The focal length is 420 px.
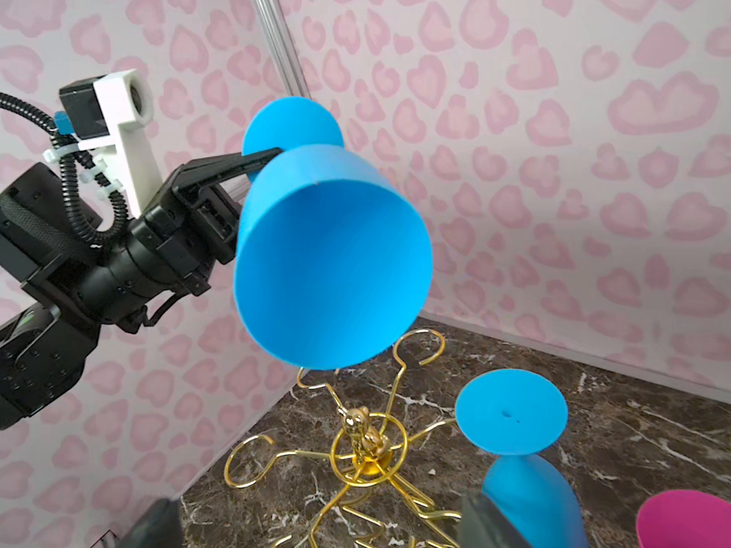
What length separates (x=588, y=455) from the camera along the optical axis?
60.6 cm

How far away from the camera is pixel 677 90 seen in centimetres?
51.3

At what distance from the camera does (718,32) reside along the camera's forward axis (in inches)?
18.54

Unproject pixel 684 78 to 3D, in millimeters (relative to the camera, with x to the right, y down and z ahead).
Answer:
(341, -199, 505)

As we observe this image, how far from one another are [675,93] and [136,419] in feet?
3.023

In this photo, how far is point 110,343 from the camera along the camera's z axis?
0.700 m

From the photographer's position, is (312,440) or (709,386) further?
(312,440)

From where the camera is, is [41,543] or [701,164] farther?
[41,543]

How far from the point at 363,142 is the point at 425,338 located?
0.400 metres

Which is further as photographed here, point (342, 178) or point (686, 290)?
point (686, 290)

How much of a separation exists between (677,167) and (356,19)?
50.9 centimetres

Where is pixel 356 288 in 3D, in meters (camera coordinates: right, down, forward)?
(-0.005, 0.006, 0.180)

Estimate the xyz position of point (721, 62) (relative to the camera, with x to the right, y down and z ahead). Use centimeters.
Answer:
(36.0, -20.2, 48.0)

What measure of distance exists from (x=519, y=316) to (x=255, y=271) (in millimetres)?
749

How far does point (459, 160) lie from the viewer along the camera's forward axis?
0.740 meters

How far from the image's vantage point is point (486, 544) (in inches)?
3.22

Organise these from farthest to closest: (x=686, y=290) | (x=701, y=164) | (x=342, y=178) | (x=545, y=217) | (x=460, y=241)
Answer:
(x=460, y=241)
(x=545, y=217)
(x=686, y=290)
(x=701, y=164)
(x=342, y=178)

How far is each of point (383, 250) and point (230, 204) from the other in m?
0.183

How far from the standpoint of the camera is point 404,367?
0.829 meters

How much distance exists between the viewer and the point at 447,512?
23.27 inches

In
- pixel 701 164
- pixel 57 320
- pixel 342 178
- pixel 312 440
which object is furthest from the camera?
pixel 312 440

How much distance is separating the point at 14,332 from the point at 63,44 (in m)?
0.520

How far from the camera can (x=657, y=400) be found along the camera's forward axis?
64.6 cm
